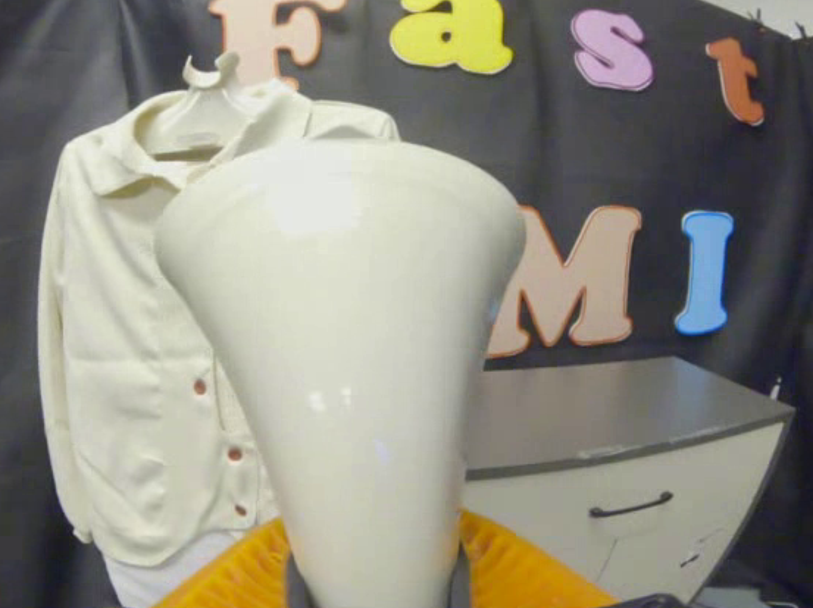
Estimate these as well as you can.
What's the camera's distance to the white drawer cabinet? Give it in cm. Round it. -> About 46 centimeters
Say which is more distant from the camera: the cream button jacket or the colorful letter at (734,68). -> The colorful letter
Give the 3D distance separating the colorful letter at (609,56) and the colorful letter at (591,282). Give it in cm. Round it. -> About 55 centimeters
